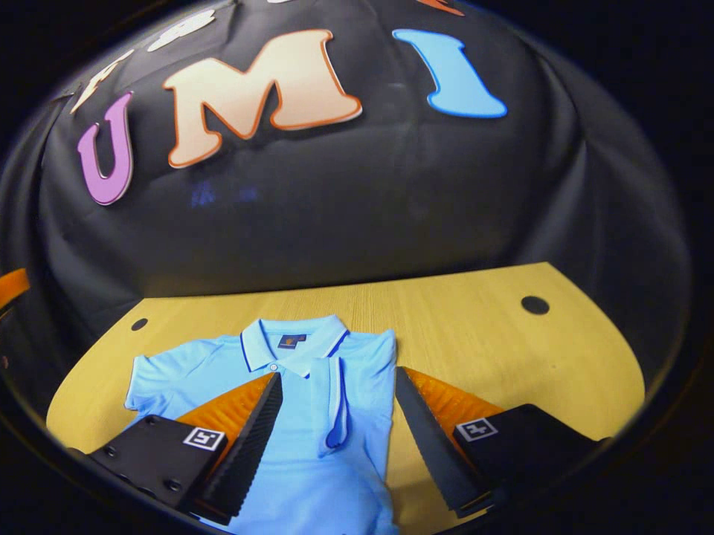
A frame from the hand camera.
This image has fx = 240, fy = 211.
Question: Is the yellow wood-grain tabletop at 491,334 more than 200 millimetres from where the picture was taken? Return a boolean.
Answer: true

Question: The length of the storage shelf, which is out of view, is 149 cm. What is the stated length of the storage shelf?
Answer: The stated length of the storage shelf is 149 cm.

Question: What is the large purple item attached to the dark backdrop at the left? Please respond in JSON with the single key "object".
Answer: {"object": "letter U"}

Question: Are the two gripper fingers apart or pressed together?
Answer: Apart, with the gripper open.

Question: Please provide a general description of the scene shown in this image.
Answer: A light blue polo shirt lies on a yellow wood-grain tabletop, with the two black and orange fingers of a gripper in the foreground. Behind the table hangs a black covering decorated with large colourful letters, including a U, an M and an I.

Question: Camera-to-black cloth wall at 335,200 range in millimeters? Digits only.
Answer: 376

